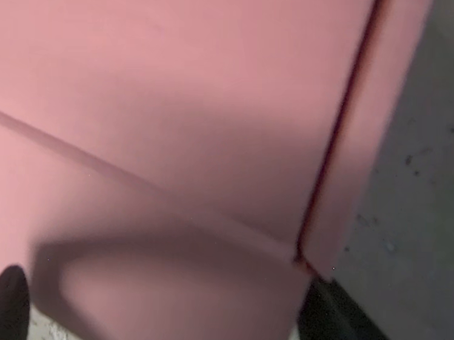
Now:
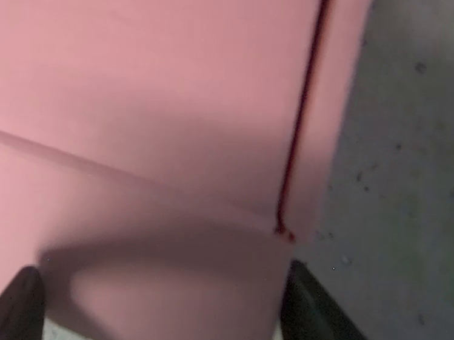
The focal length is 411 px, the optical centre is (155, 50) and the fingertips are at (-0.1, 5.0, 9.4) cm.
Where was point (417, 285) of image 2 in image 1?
out of view
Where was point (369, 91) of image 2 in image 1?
[422, 70]
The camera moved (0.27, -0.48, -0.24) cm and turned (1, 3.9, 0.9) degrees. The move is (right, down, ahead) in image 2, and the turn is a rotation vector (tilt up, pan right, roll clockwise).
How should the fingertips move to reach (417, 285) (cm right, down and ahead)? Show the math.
In image 1: out of view, so can't triangulate
Estimated depth ≈ 10.5 cm
Right of the camera ≈ 6.7 cm
Down from the camera ≈ 5.6 cm
Offset = (right, down, depth) - fingertips = (6.7, 5.6, 10.5) - (-0.1, 5.0, 9.4) = (6.8, 0.6, 1.1) cm
Between the fingers? no
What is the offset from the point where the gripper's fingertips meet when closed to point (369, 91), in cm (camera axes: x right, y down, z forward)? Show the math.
In image 1: (422, 70)
Lens distortion: small
With the camera's turn undone = (422, 70) rotated by (-1, -3.9, -0.9) degrees = (384, 72)
Shift in y = 72 - 91 = -19 px
Pixels from centre = 72 - 50 = 22 px
Depth = (focal length · move down - pixels from centre · move ahead) / shift = (411 · (-0.48) - 22 · (-0.24)) / (-19) = (-197.28 - (-5.28)) / (-19) = -192 / (-19) = 10.1 cm
Right of the camera = (x - centre x) · depth / focal length = (369 - 155) · 10.1 / 411 = 5.3 cm
Down from the camera = (y - centre y) · depth / focal length = (91 - 50) · 10.1 / 411 = 1.0 cm
Offset = (right, down, depth) - fingertips = (5.3, 1.0, 10.1) - (-0.1, 5.0, 9.4) = (5.4, -4.0, 0.7) cm
Between the fingers? no
